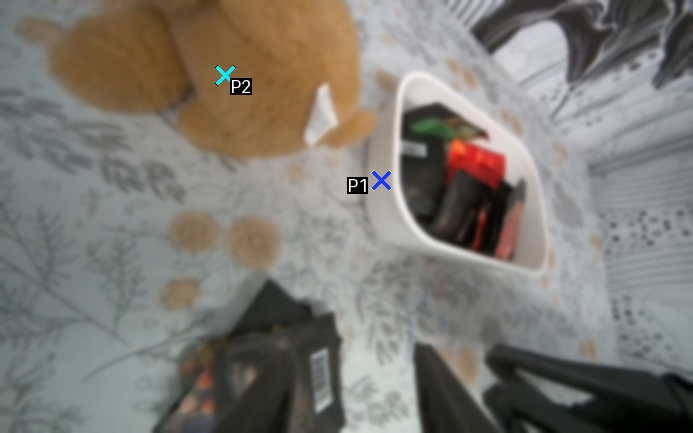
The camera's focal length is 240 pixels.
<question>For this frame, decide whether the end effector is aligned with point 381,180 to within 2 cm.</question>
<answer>No.</answer>
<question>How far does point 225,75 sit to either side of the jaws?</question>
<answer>Left 6.4 cm.</answer>
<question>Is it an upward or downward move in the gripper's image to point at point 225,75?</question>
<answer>Up.</answer>
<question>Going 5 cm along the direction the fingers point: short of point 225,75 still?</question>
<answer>Yes.</answer>
